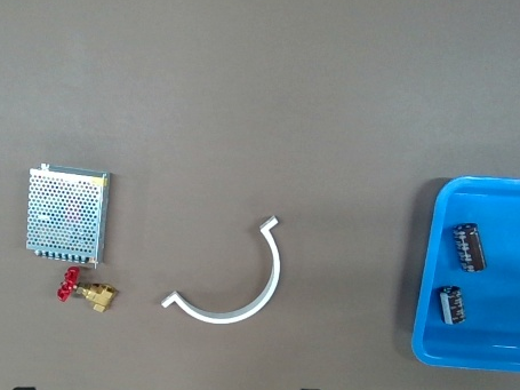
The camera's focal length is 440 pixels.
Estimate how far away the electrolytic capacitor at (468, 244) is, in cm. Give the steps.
Real size ≈ 6.5 cm
Edge pixels: (463, 224), (475, 271)
Size in pixels = sqrt((475 - 463)^2 + (271 - 224)^2) = 49 px
Depth = focal length * real size / size in pixels = 440 * 6.5 / 49 = 58.4 cm
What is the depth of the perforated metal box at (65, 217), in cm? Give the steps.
Real size ≈ 12.6 cm
Edge pixels: (61, 260), (70, 168)
Size in pixels = sqrt((70 - 61)^2 + (260 - 168)^2) = 92 px
Depth = focal length * real size / size in pixels = 440 * 12.6 / 92 = 60.3 cm
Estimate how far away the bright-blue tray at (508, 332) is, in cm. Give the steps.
Real size ≈ 26.4 cm
Edge pixels: (484, 368), (496, 179)
Size in pixels = sqrt((496 - 484)^2 + (368 - 179)^2) = 189 px
Depth = focal length * real size / size in pixels = 440 * 26.4 / 189 = 61.5 cm
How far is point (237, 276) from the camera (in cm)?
63.6
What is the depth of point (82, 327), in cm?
66.3
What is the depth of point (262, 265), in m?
0.63
